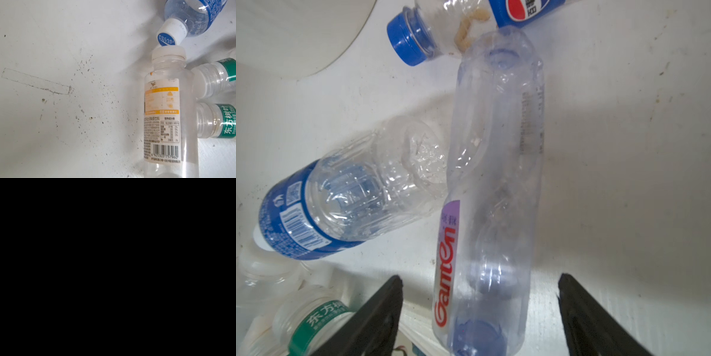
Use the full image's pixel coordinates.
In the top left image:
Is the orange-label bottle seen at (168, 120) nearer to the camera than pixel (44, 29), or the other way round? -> orange-label bottle seen at (168, 120)
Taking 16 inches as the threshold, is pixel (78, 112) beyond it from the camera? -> nope
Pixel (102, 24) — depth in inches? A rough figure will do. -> 10
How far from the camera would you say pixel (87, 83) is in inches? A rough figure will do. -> 9
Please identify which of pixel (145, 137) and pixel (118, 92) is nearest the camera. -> pixel (145, 137)
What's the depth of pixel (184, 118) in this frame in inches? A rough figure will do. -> 8
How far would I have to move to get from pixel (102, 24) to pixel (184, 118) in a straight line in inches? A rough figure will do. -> 6
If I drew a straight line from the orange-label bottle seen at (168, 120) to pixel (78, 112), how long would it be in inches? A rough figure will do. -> 4
